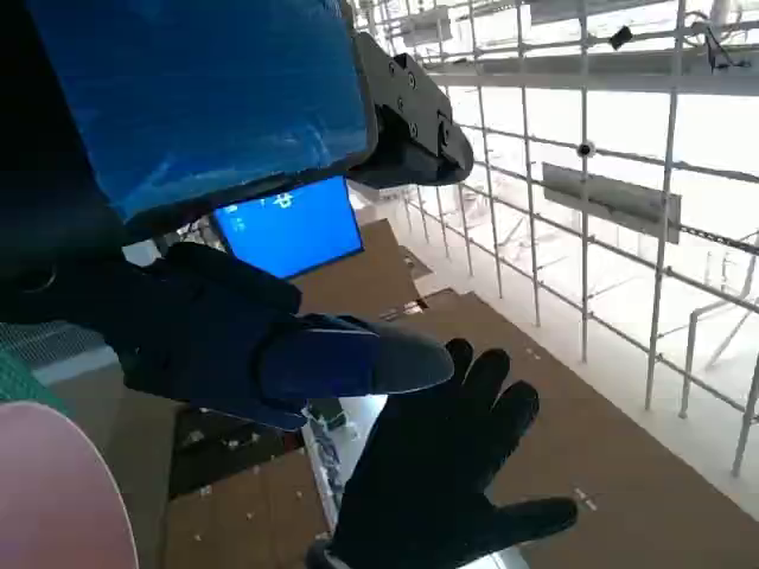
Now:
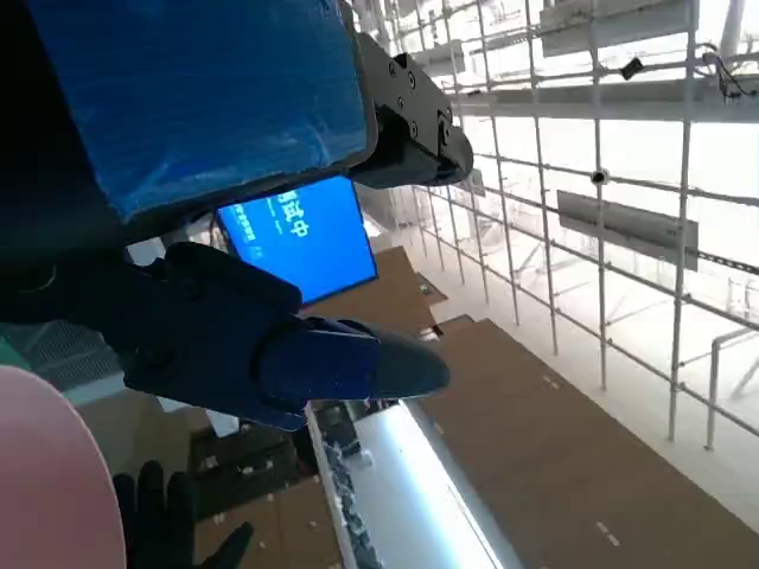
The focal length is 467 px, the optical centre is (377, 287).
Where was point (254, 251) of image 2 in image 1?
[235, 223]
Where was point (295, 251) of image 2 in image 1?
[279, 224]
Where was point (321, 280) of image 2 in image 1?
[305, 253]
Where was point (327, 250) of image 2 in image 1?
[312, 222]
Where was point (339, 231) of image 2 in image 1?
[324, 203]
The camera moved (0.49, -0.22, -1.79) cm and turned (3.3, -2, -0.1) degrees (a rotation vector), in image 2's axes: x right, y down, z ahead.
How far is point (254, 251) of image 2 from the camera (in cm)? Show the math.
Match in image 1: (235, 223)
Lens distortion: small
With the camera's turn undone = (235, 223) rotated by (-3.3, 2, 0.1) degrees = (254, 250)
Shift in y = 250 - 251 = -1 px, too small to triangulate
Estimated depth: about 129.1 cm
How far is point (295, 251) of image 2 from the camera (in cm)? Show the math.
Match in image 1: (279, 224)
Lens distortion: small
With the camera's turn undone = (279, 224) rotated by (-3.3, 2, 0.1) degrees = (297, 251)
Shift in x = 297 - 295 = 2 px, too small to triangulate
Estimated depth: about 132.3 cm
